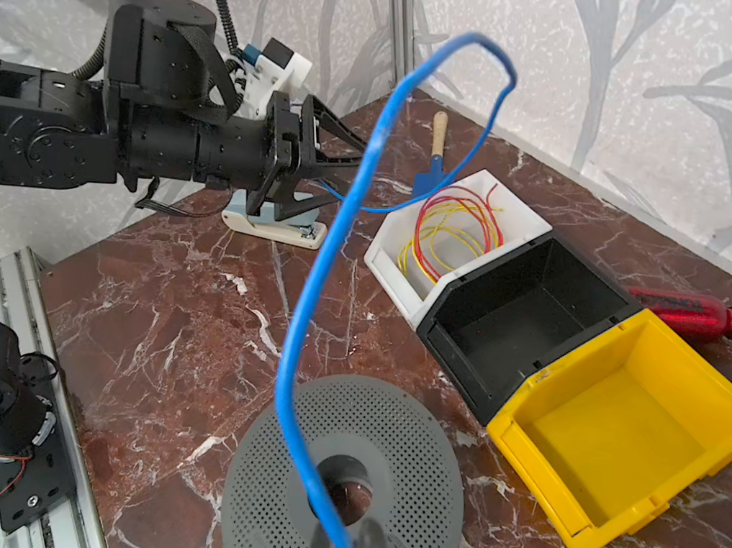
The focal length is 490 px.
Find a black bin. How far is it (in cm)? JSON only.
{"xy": [510, 317], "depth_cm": 56.2}
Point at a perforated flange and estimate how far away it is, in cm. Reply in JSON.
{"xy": [376, 440], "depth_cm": 42.5}
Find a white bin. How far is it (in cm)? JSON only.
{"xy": [414, 293], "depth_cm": 55.3}
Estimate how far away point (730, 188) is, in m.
0.56
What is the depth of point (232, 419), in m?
0.53
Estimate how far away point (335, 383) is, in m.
0.47
